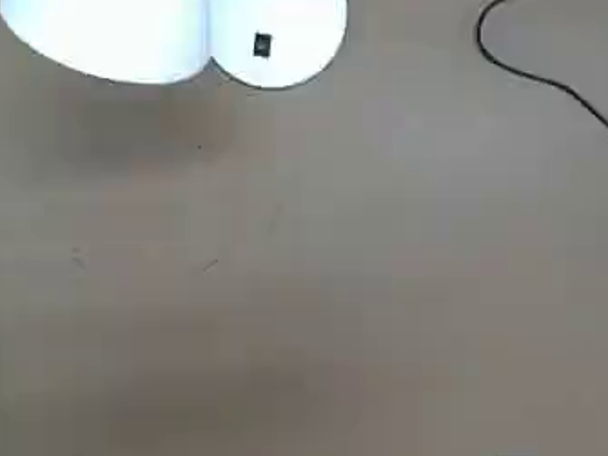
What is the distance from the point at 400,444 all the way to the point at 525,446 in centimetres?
12.3

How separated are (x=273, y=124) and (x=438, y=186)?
0.17 metres

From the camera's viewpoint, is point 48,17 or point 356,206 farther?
point 356,206

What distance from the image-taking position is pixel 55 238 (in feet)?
2.28

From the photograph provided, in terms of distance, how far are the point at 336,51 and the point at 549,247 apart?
279mm

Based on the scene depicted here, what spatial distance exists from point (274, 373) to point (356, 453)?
0.368 ft

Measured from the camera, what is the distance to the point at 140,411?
69.8 centimetres

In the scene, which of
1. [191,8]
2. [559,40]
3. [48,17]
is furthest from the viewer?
[559,40]

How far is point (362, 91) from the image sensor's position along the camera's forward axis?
67.4 cm

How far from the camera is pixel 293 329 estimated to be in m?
0.69

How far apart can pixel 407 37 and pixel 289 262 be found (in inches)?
9.65

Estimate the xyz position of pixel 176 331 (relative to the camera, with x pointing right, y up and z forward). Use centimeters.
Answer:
(-12.3, -10.1, 69.3)

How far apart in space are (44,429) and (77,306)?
12.7cm

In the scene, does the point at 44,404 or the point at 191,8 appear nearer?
the point at 191,8

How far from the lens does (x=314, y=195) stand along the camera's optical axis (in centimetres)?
68.0

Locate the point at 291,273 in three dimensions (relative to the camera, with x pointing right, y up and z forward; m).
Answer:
(-0.011, -0.044, 0.685)

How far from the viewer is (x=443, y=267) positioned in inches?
26.62

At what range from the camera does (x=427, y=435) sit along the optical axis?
683 millimetres

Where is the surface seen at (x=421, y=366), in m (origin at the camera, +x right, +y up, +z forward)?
(0.115, -0.134, 0.681)

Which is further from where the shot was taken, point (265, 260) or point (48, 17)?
point (265, 260)

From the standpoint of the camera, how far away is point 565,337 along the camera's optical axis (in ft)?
2.21

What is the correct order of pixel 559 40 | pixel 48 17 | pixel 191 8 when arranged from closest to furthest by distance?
pixel 48 17, pixel 191 8, pixel 559 40

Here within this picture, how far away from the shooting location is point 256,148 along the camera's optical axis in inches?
26.84
